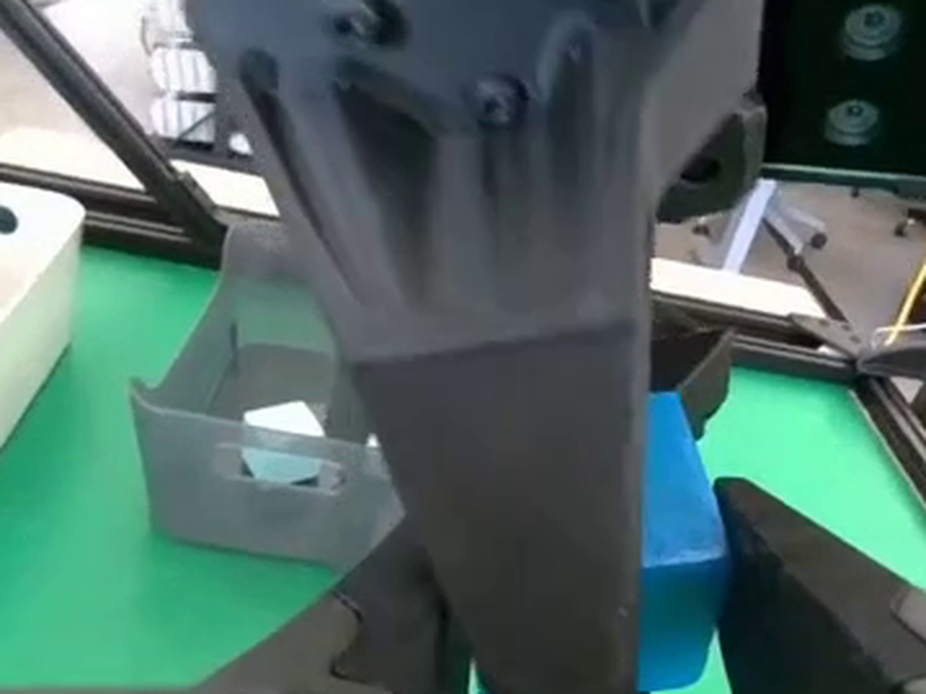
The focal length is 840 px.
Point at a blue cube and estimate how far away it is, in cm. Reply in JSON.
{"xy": [684, 550], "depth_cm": 9.2}
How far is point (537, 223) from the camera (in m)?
0.06
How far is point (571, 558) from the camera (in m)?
0.08
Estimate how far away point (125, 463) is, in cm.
41.9
